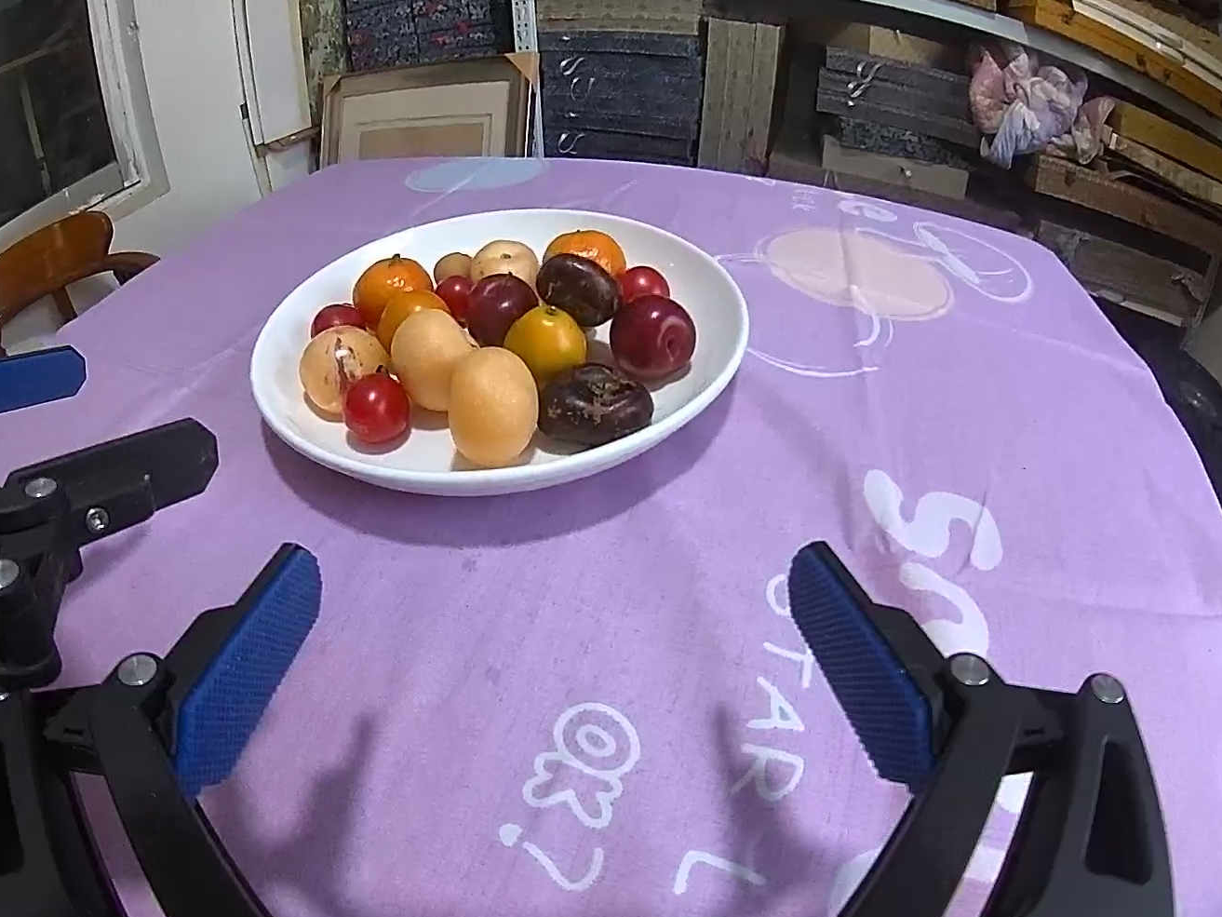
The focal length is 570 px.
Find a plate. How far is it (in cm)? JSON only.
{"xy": [280, 337], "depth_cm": 29.3}
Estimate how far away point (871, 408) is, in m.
0.266
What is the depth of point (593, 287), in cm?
25.6
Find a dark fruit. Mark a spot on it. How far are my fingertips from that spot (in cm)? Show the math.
Where the fingertips would meet: pixel (558, 548), depth ≈ 12.9 cm
Dark fruit: pixel (570, 282), depth ≈ 25.8 cm
Ahead = object depth − fingertip depth = 25.8 − 12.9 = 12.9 cm
Right of the fingertips ≈ 0.6 cm
Down from the fingertips ≈ -8.6 cm
Distance = √(ahead² + right² + down²) = √(12.9² + 0.6² + (-8.6)²) = 15.5 cm
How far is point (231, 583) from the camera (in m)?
0.200
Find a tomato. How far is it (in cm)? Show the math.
Pixel: (378, 412)
Edge pixels: (361, 379), (391, 439)
Size in the image = √((391 − 361)² + (439 − 379)²) = 67 px
Real size ≈ 3.0 cm
Depth = focal length × real size / size in the image = 570 × 3.0 / 67 = 25.5 cm
